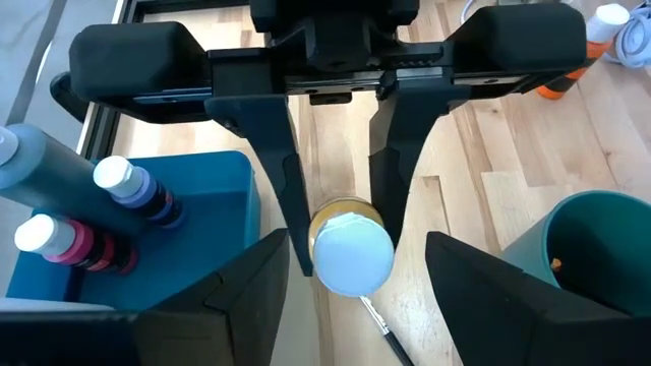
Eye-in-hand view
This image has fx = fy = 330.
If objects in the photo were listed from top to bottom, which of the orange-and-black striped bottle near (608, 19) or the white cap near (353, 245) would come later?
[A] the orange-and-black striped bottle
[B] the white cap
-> [B] the white cap
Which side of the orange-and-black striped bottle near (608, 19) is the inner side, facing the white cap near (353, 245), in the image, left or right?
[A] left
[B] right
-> [A] left
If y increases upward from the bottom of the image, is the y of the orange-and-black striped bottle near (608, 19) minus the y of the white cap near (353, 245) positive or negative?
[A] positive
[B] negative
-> [A] positive
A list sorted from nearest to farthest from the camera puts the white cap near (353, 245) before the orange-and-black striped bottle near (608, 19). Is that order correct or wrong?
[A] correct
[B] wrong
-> [A] correct
